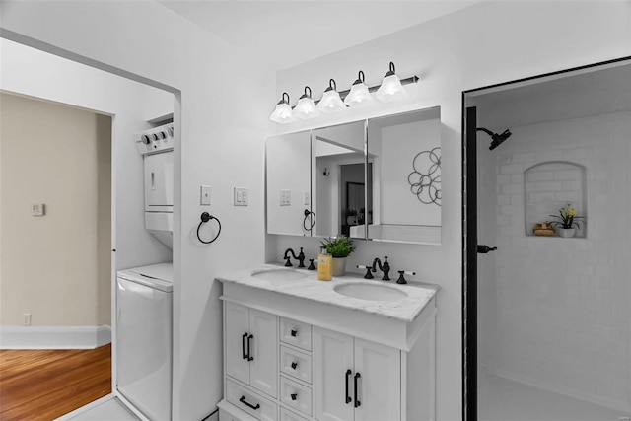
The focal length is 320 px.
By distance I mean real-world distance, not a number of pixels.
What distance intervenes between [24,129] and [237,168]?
2299mm

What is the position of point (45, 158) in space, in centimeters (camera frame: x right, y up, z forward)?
(-248, 48, 291)

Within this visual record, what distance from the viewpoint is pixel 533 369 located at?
228 centimetres

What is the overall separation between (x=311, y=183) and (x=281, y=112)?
531 mm

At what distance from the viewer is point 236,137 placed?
6.76ft

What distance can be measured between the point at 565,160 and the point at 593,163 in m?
0.15

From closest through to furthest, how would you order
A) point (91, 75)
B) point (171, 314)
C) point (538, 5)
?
point (538, 5)
point (171, 314)
point (91, 75)

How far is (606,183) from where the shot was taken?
209 centimetres

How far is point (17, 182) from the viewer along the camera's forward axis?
285 centimetres

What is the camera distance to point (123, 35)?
1455 mm

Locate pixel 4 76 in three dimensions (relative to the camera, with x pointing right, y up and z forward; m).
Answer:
(-1.89, 0.82, 1.92)

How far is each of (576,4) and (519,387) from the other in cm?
236

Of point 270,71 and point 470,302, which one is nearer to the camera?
point 470,302

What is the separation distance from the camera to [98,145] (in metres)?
3.00

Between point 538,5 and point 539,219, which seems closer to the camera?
point 538,5

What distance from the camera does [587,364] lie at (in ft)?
6.97

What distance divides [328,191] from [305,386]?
44.5 inches

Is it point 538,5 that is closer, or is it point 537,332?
point 538,5

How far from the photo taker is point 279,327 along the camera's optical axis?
167 cm

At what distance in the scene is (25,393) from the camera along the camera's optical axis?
86.6 inches

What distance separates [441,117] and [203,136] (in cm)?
135

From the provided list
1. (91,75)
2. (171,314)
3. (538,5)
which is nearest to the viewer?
(538,5)

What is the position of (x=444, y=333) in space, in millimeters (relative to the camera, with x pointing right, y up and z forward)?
(695, -666, 1706)
